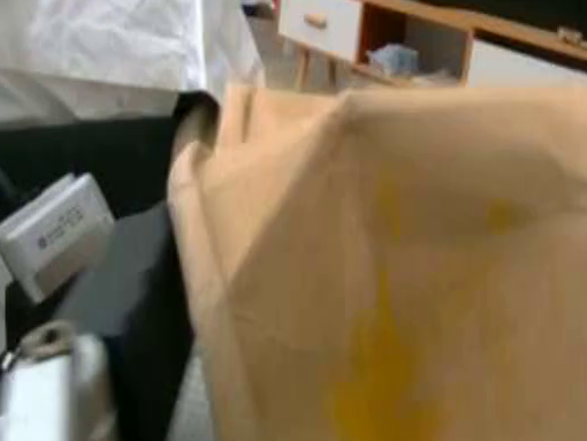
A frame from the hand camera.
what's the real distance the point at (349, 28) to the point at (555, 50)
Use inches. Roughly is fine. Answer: about 32 inches
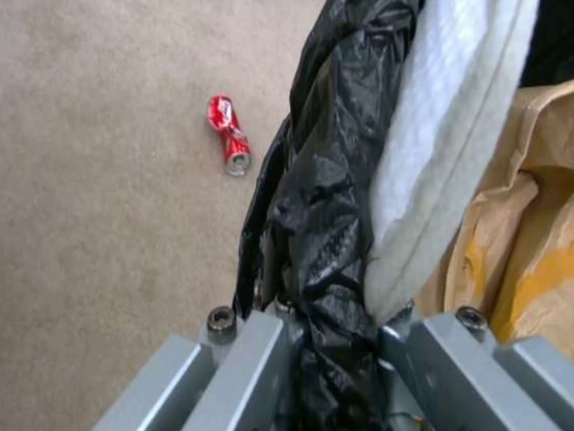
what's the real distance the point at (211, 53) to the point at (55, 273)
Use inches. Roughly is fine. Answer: about 21 inches
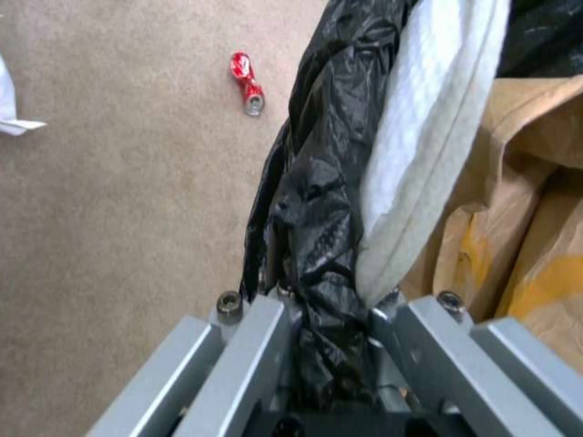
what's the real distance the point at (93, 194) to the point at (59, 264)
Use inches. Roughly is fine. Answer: about 4 inches
